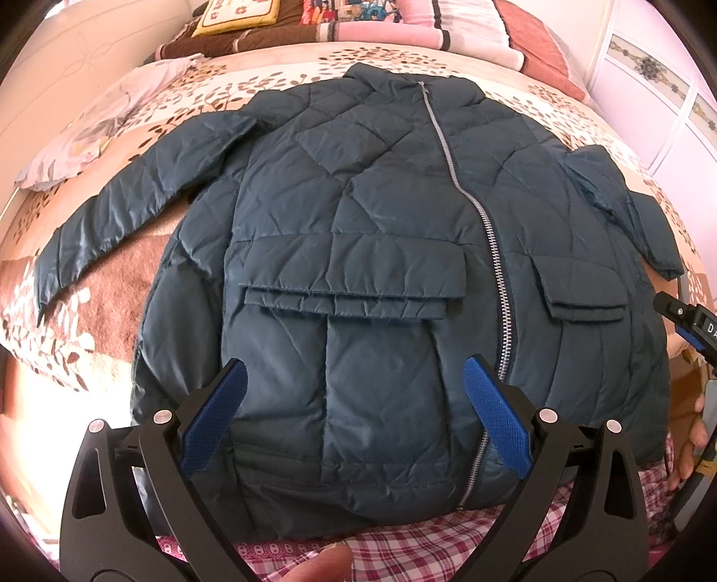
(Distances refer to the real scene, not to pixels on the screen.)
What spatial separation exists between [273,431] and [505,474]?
0.601 ft

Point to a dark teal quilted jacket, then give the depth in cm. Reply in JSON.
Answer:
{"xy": [358, 215], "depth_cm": 19.1}

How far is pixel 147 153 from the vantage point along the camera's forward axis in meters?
0.271

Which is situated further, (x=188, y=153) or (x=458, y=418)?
(x=188, y=153)

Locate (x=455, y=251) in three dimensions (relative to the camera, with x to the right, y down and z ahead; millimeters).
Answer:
(66, -23, 169)

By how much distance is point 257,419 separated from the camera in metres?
0.148

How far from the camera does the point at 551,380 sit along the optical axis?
15.5 centimetres

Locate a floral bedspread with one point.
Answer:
(80, 323)

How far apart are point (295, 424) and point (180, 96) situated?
738mm

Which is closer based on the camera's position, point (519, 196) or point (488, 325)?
point (488, 325)

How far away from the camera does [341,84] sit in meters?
0.343

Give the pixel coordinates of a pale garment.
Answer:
(90, 139)

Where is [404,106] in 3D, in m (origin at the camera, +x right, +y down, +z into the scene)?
(0.073, -0.260, 0.330)

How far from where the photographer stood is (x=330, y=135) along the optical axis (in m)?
0.259

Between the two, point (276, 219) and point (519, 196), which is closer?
point (276, 219)

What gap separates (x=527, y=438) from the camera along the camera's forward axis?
0.181 ft

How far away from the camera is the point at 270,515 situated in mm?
122

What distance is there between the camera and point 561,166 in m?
0.284

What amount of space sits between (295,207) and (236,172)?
9.9cm

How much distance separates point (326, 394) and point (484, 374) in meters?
0.096
